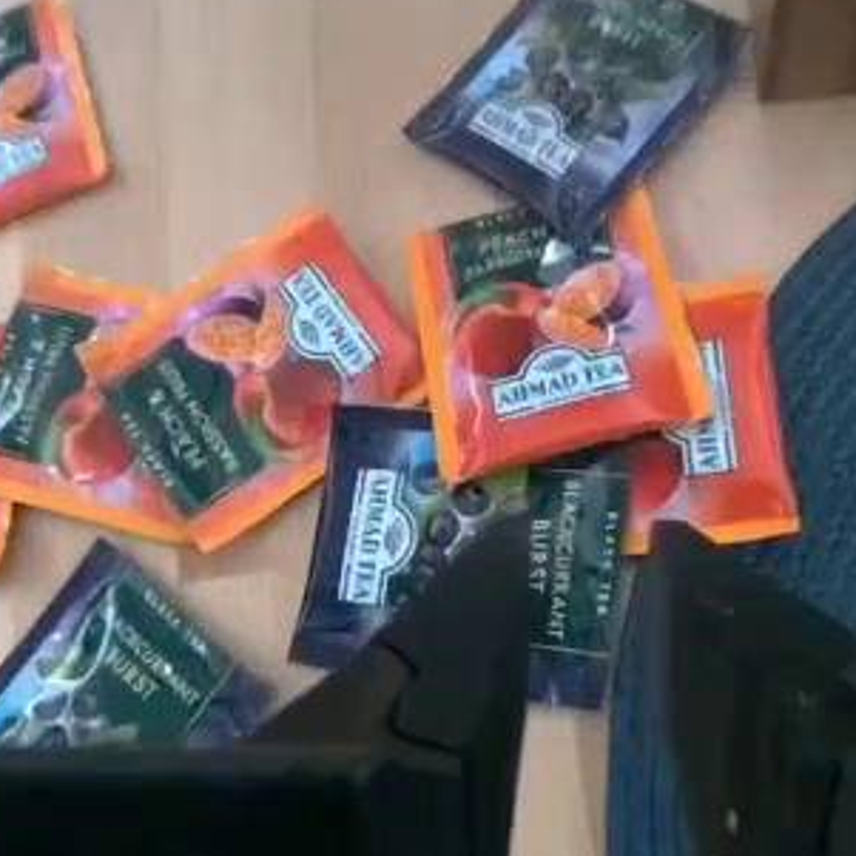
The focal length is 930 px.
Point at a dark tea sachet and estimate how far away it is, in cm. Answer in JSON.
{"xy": [112, 681], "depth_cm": 22.2}
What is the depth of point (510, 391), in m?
0.221
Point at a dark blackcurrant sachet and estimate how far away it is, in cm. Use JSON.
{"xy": [402, 519], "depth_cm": 22.1}
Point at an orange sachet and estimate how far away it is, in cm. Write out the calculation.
Pixel: (553, 331)
Opposite edges: (428, 360), (679, 294)
Span in pixels = sqrt((679 - 428)**2 + (360 - 294)**2) = 260 px
True span ~ 6.3 cm
Depth = focal length * true span / span in pixels = 930 * 6.3 / 260 = 22.5 cm
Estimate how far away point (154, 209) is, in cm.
27.0
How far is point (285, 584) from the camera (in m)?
0.229
